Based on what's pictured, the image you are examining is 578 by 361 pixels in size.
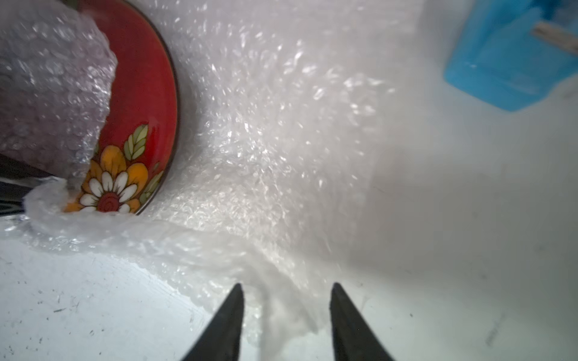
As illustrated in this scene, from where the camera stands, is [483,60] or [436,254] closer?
[483,60]

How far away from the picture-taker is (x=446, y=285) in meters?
0.13

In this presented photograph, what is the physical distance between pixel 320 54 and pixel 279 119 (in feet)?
0.17

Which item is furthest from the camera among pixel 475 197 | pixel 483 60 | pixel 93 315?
pixel 93 315

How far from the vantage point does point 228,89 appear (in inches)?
5.77

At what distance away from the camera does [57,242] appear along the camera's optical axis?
14.8 centimetres

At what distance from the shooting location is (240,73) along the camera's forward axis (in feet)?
0.48

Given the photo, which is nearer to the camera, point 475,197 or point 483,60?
point 483,60

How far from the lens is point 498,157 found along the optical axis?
12.9 cm

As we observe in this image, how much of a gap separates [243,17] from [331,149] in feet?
0.36

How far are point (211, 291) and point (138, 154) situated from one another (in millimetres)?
104

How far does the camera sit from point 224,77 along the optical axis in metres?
0.15

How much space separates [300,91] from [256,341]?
6.53 inches

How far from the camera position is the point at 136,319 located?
15.3cm

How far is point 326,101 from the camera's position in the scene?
0.14m

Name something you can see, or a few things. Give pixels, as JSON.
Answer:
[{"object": "wrap", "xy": [281, 300]}]

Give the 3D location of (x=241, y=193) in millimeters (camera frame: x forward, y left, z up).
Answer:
(145, 32, -10)

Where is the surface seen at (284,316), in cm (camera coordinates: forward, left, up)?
(14.0, 0.1, -8.9)
